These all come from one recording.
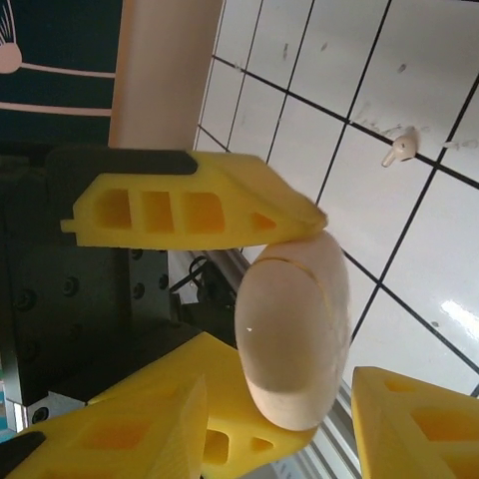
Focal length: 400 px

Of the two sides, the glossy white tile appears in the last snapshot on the right.
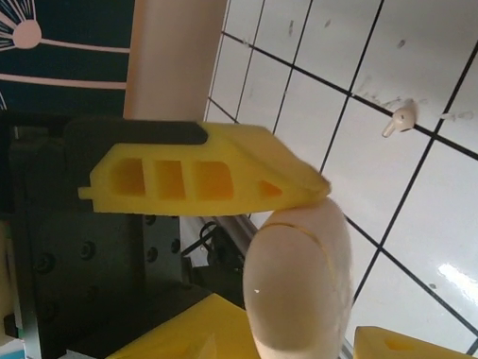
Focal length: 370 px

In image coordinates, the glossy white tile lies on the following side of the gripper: right.
